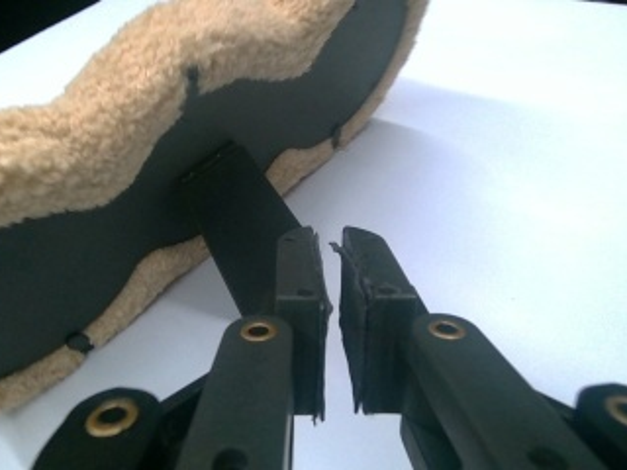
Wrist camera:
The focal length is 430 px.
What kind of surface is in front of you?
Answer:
It is a plain, smooth white surface.
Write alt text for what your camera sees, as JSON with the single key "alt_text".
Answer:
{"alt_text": "A robot gripper's dark jaws in front of a fuzzy tan object with a flat black backing and a black strip sticking out from it, on a plain white surface."}
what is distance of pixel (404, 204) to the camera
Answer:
About 24.3 centimeters.
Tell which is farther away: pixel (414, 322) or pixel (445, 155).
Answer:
Pixel (445, 155).
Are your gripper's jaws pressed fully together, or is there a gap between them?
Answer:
There is a narrow gap between the jaws.
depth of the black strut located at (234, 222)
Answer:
About 17.6 centimeters.
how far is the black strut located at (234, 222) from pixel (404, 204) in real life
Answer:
About 10.8 centimeters.
